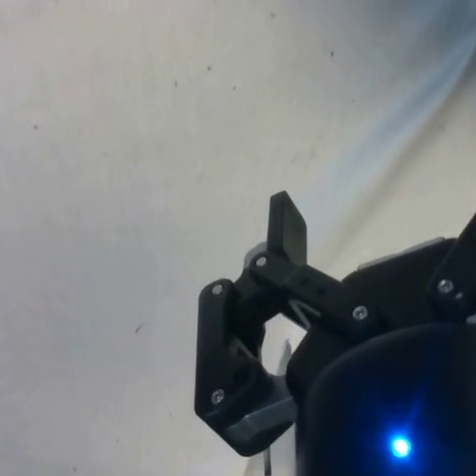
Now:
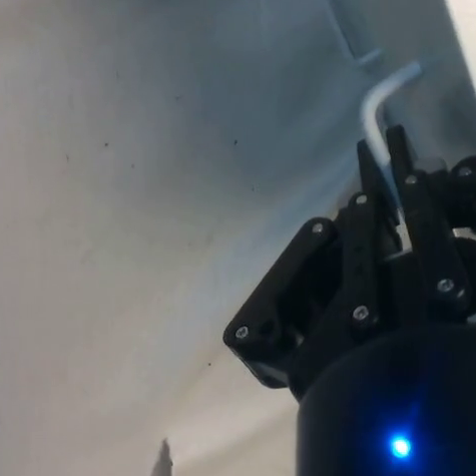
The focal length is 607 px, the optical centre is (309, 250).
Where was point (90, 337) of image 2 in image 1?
[214, 247]
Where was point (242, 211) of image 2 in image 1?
[342, 123]
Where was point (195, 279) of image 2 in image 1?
[303, 191]
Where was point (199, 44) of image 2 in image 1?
out of view
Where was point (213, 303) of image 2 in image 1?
[322, 213]
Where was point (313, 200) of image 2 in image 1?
[415, 106]
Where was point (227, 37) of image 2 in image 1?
out of view
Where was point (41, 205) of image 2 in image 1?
[158, 130]
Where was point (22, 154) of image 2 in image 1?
[136, 84]
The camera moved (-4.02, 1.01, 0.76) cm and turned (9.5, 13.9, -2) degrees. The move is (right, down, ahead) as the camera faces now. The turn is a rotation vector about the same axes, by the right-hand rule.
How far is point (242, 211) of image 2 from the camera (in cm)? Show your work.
Same point in image 1: (342, 123)
Lens distortion: small
With the camera's turn undone = (342, 123) rotated by (-9.5, -13.9, 2) degrees = (197, 223)
Disparity in x = 197 - 242 = -45 px
Pixels from centre = 197 - 309 = -112 px
Depth = (focal length * move right - pixels from centre * move ahead) / disparity = (607 * (-4.02) - (-112) * 0.76) / (-45) = (-2440.14 - (-85.12)) / (-45) = -2355.02 / (-45) = 52.3 cm
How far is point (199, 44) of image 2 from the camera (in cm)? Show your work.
Same point in image 1: out of view, so can't triangulate
Depth ~ 46.2 cm
